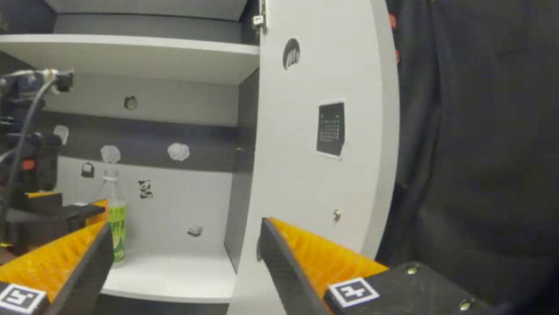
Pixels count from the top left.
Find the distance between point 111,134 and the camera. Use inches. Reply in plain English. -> Estimated at 22 in.
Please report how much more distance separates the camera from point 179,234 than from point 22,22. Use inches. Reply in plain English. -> Around 13 in deeper.
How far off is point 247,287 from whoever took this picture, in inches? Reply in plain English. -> Roughly 14 in from the viewpoint.
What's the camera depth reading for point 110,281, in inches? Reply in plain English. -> 16 in, roughly.
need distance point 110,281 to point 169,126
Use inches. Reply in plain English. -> Just about 16 in.
